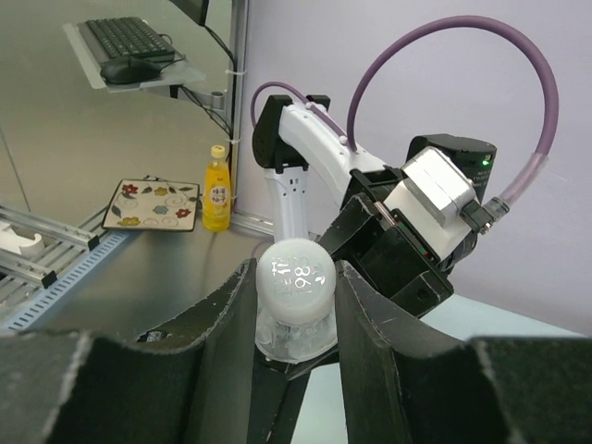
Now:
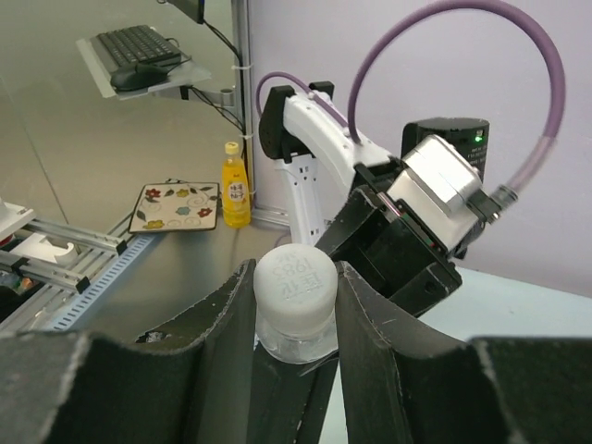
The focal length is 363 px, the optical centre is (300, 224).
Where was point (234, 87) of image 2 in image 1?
[226, 91]
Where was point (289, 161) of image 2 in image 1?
[281, 172]
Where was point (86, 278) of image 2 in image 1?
[53, 273]
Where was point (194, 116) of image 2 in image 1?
[179, 114]
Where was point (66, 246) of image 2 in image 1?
[32, 237]
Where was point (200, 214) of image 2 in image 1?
[178, 214]
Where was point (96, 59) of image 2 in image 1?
[85, 47]
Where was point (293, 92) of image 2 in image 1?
[291, 102]
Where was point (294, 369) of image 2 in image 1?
[266, 379]
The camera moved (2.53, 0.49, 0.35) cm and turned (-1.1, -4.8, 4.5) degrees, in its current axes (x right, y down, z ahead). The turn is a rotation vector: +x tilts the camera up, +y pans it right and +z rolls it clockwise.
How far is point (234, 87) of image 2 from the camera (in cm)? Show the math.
Match in image 1: (226, 91)
Lens distortion: small
Without the rotation = (226, 91) rotated by (1.1, 4.8, -4.5) degrees = (246, 90)
Disparity in x = 246 - 234 = 12 px
Pixels from centre = 246 - 300 = -54 px
Depth = (focal length * move right - pixels from centre * move ahead) / disparity = (363 * 2.53 - (-54) * 0.35) / 12 = (918.39 - (-18.9)) / 12 = 937.29 / 12 = 78.1 cm
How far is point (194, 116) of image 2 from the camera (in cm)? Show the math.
Match in image 1: (179, 114)
Lens distortion: small
Without the rotation = (179, 114) rotated by (1.1, 4.8, -4.5) degrees = (203, 118)
Disparity in x = 203 - 194 = 9 px, too small to triangulate
Depth by eye ~ 105.7 cm
